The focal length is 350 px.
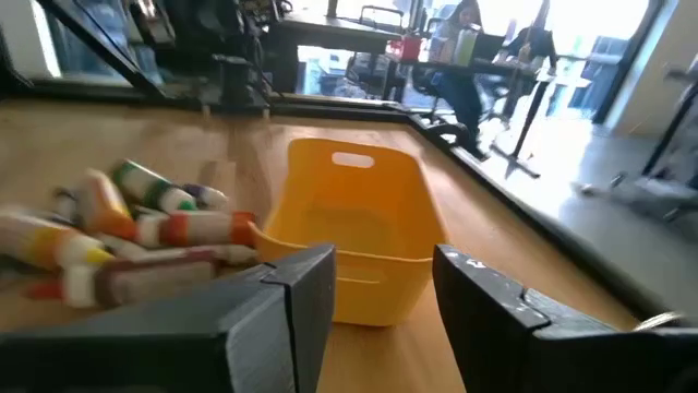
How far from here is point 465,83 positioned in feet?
9.102

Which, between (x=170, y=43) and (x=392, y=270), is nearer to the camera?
(x=392, y=270)

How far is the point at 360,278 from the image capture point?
0.769 feet

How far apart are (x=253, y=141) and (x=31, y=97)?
37.7cm

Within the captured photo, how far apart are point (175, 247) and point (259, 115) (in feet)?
1.385

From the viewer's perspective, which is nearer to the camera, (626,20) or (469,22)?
(469,22)

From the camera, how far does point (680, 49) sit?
3552 mm

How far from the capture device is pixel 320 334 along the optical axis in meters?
0.083

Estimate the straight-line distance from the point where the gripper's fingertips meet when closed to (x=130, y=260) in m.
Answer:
0.242

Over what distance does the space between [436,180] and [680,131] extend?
11.622ft

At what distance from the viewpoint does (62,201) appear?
334 mm

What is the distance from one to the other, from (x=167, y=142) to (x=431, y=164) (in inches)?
16.23

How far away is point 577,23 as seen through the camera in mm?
3759

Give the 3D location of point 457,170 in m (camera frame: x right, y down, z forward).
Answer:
(0.172, -0.045, 0.594)

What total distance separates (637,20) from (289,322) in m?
5.183

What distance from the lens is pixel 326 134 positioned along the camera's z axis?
645 mm

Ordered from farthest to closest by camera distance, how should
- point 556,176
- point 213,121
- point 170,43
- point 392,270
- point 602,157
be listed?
point 602,157 > point 556,176 > point 213,121 > point 170,43 > point 392,270

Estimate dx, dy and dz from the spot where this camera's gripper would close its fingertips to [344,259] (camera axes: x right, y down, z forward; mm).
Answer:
(-17, 20, 115)

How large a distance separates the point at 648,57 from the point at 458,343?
5.100m

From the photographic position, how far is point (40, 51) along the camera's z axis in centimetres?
237.5

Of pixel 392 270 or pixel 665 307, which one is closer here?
pixel 392 270

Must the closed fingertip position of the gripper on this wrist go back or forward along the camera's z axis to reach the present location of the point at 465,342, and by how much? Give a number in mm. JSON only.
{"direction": "back", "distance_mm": 26}

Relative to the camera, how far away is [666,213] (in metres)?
2.652

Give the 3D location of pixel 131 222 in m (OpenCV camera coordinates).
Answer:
(-0.200, 0.022, 0.315)

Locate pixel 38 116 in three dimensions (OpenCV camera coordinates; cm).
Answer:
(-47.0, -12.1, 52.1)

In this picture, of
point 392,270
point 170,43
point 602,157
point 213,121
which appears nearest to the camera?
point 392,270

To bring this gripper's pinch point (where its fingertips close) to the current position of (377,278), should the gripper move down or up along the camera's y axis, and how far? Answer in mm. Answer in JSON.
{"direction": "down", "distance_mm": 35}
